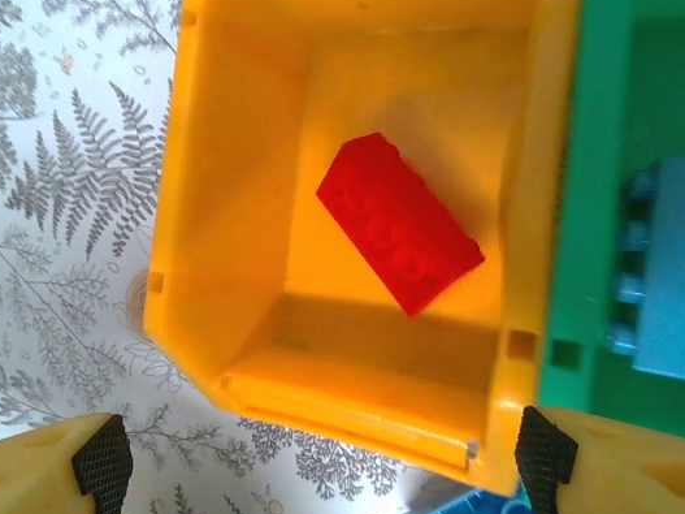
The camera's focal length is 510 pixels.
gripper opening for the red lego seen at <404, 233>: 34 millimetres.
the red lego seen at <404, 233> camera depth: 179 millimetres.
the red lego seen at <404, 233> longest visible dimension: 63 millimetres.
